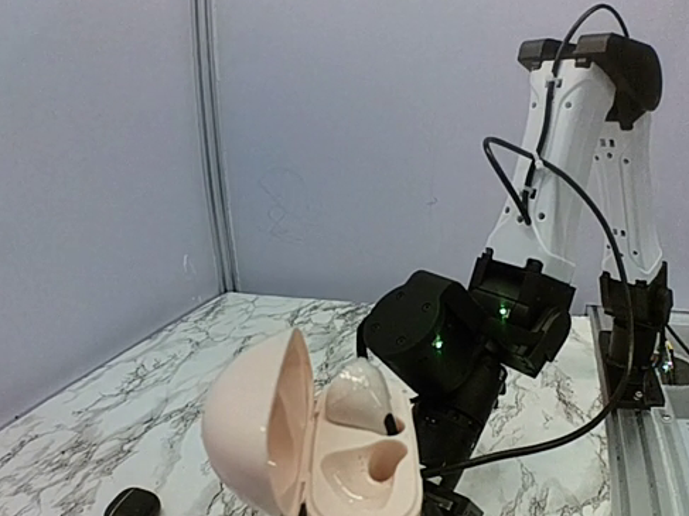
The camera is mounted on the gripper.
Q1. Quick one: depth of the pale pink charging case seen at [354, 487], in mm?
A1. It's roughly 78mm from the lens.

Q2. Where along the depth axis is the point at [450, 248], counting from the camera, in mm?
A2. It's 820mm away.

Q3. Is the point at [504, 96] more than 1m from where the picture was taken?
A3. No.

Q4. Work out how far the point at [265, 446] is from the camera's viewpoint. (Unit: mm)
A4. Depth: 69mm.

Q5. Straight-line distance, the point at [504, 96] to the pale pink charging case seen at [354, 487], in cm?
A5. roughly 75.0cm

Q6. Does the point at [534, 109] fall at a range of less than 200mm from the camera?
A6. No.

